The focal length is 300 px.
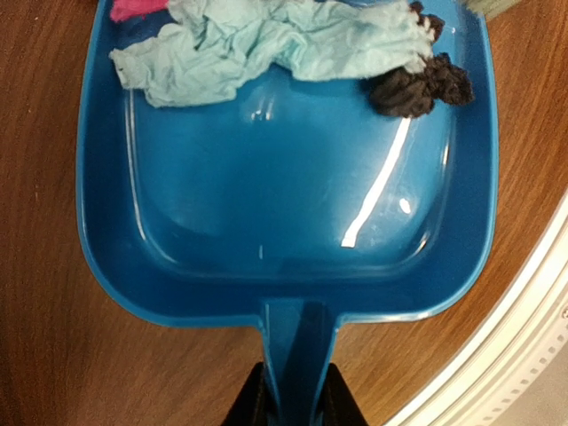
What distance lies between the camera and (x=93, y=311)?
10.5 centimetres

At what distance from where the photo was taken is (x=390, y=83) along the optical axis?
3.02 inches

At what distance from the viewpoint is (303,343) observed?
0.077 m

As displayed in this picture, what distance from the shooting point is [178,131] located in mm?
82

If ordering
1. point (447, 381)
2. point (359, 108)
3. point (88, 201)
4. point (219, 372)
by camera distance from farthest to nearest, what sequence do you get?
point (447, 381), point (219, 372), point (359, 108), point (88, 201)

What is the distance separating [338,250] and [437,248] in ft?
0.113

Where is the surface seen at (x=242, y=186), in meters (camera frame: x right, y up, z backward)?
(-0.014, 0.010, -0.088)

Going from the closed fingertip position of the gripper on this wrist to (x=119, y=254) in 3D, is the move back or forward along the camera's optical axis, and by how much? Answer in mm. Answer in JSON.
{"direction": "back", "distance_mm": 18}

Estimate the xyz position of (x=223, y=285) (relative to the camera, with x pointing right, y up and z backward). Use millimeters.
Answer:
(-21, -19, -88)

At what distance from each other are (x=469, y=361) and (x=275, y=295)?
5.62 inches

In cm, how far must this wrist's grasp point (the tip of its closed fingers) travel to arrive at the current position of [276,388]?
2.0

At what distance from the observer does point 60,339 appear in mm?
108

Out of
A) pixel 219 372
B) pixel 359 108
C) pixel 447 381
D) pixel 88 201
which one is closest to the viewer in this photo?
pixel 88 201

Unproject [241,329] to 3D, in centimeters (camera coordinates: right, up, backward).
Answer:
(-2.0, -4.4, -11.5)

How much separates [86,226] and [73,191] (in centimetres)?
3.9

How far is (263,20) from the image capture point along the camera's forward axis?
0.065 meters

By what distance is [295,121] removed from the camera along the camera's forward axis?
0.085 meters

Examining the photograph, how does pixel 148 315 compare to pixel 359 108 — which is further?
pixel 359 108

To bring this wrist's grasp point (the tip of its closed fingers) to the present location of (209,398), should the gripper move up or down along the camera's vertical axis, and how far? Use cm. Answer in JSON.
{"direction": "down", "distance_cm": 3.5}

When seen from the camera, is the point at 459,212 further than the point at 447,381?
No

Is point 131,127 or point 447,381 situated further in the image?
point 447,381

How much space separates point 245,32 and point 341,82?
0.108 feet

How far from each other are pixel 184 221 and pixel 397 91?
7.4cm

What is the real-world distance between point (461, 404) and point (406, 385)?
0.068m

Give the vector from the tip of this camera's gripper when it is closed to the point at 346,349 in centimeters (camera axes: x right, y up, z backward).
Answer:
(2.4, -0.4, -3.2)

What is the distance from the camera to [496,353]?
0.146 m

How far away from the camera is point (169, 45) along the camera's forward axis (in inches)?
2.55
